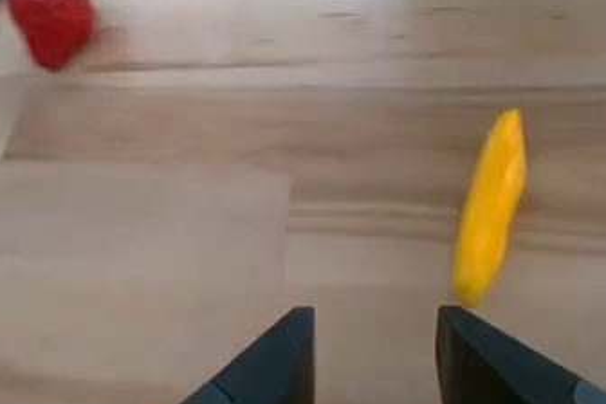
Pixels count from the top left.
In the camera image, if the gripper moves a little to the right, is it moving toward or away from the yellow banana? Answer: Toward.
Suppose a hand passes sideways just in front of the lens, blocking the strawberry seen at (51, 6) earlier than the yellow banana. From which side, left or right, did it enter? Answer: Left.
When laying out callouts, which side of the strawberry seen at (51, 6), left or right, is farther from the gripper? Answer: Left.
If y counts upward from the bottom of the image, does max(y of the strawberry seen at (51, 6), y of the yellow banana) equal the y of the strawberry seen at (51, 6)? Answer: Yes.
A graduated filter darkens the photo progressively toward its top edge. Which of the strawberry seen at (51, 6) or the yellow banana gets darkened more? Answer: The strawberry.
